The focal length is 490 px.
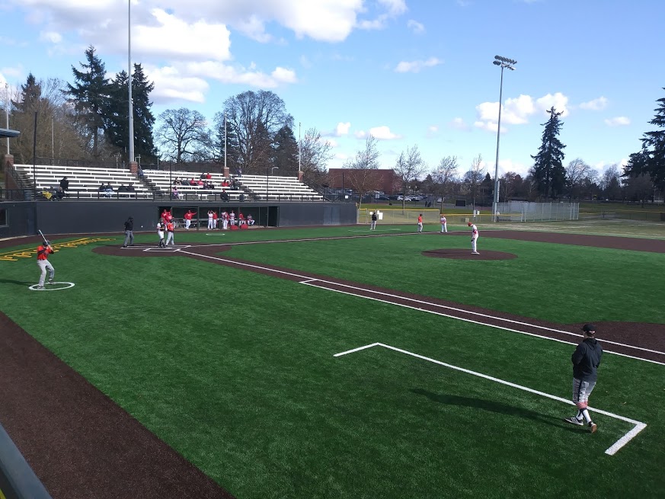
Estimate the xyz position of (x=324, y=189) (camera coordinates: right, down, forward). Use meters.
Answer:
(-0.97, -7.63, 62.56)

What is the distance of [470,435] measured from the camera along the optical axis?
7.43 metres

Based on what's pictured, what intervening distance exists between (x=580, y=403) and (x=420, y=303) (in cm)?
833

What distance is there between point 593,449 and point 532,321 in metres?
7.34

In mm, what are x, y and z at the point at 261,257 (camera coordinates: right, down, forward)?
(-3637, 430, 25328)

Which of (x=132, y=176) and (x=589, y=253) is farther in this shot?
(x=132, y=176)

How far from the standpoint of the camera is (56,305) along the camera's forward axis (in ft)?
48.4

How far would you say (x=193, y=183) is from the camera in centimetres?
4912

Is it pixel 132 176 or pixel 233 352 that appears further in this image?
pixel 132 176

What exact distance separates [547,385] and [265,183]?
49.6 m

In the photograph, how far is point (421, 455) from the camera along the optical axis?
683 centimetres

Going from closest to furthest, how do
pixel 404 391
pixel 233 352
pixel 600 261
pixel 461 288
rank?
pixel 404 391
pixel 233 352
pixel 461 288
pixel 600 261

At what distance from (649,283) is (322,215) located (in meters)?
35.1

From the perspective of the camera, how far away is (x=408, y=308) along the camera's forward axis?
15242 mm

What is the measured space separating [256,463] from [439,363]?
17.0ft

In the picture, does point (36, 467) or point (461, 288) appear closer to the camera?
point (36, 467)

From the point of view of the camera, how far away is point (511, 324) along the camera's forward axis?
13711mm

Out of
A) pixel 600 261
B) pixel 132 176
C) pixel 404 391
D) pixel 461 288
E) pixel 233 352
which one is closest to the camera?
pixel 404 391

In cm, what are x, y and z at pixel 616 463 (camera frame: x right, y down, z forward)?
(389, 293, 675)

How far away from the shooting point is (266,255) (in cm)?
2620

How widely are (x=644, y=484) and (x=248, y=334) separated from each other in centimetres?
853

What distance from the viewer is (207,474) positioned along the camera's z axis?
6.32 m

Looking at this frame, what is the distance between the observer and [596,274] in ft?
74.1
